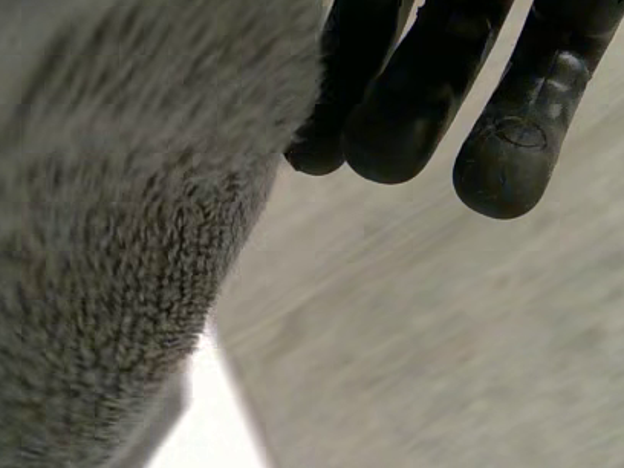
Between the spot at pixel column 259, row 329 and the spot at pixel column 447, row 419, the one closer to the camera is the spot at pixel column 447, row 419.
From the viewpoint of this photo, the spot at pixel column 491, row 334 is 65.8 centimetres away.
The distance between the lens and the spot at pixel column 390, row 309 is 71.0 centimetres.
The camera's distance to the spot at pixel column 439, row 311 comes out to 68.6 centimetres.
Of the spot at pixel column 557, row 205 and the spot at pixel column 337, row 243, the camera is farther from the spot at pixel column 337, row 243.
